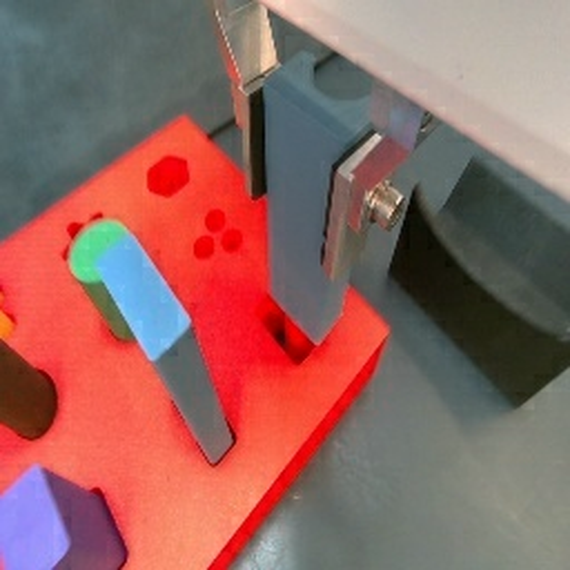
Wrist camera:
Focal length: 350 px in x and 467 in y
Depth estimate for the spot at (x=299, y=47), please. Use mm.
~404 millimetres.
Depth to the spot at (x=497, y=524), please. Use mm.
~215 millimetres.
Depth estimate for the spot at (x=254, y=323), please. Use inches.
~8.7 inches.
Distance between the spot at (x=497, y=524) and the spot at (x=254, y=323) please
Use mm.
~178 millimetres.
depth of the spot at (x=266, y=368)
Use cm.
~20.9 centimetres.
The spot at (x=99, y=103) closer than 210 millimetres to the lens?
Nope.
